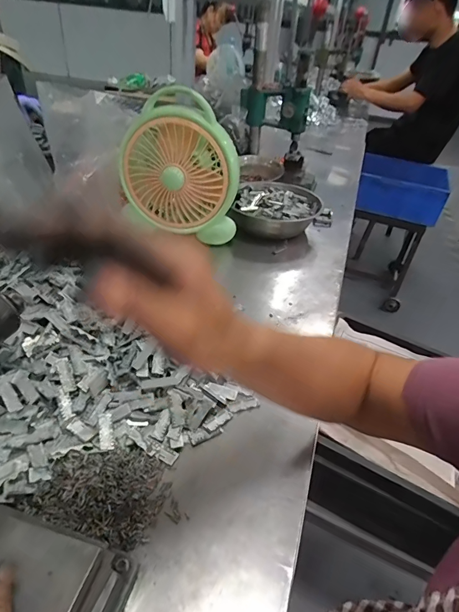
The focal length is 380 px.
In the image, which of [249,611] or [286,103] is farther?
[286,103]

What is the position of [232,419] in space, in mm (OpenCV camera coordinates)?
(3, 125, 417)

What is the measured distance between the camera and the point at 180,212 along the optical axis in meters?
0.688

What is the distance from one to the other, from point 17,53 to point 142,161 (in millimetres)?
486

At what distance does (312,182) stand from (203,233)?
40.5 cm

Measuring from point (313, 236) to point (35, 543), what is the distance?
0.673 metres

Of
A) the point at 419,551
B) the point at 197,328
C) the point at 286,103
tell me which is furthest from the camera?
the point at 286,103

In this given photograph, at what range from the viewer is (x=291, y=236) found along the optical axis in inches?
29.55

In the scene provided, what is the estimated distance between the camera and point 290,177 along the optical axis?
3.155ft

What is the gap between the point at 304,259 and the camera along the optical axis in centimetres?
72.2

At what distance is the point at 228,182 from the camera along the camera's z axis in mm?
639

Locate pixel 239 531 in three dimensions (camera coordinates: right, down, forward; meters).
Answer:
(0.009, 0.196, 0.330)

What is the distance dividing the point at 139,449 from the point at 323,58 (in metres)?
1.718

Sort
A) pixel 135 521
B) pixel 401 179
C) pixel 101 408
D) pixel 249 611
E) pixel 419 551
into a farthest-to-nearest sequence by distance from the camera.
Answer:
1. pixel 401 179
2. pixel 419 551
3. pixel 101 408
4. pixel 135 521
5. pixel 249 611

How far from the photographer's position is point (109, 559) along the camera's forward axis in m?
0.275

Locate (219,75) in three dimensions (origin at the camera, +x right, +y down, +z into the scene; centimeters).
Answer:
(-4.9, -117.1, 192.3)

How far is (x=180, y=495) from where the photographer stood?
352mm

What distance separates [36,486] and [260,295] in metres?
0.369

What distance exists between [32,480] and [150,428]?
0.369 feet

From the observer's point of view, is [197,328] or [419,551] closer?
[197,328]

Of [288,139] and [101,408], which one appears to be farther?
[288,139]

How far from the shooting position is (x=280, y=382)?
0.951ft

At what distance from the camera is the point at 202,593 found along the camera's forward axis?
0.295 meters
